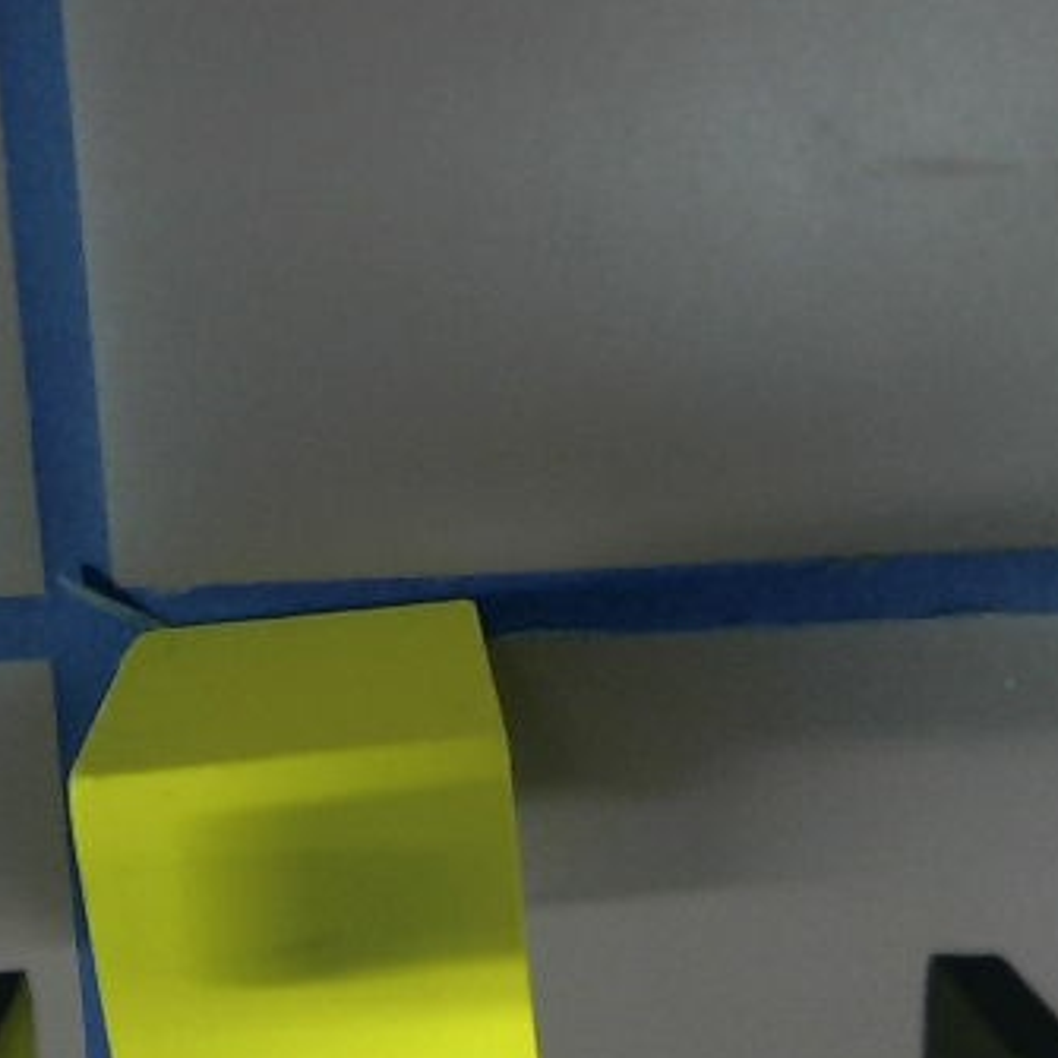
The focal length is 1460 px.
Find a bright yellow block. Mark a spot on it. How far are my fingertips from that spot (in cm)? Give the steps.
Where the fingertips would meet: pixel (469, 997), depth ≈ 16.0 cm
Bright yellow block: pixel (295, 800), depth ≈ 16.0 cm
Ahead = object depth − fingertip depth = 16.0 − 16.0 = 0.0 cm
Right of the fingertips ≈ -1.9 cm
Down from the fingertips ≈ -2.2 cm
Straight-line distance = √(ahead² + right² + down²) = √(0.0² + (-1.9)² + (-2.2)²) = 2.9 cm
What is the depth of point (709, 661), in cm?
21.0
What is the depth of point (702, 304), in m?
0.203
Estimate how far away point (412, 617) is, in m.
0.202
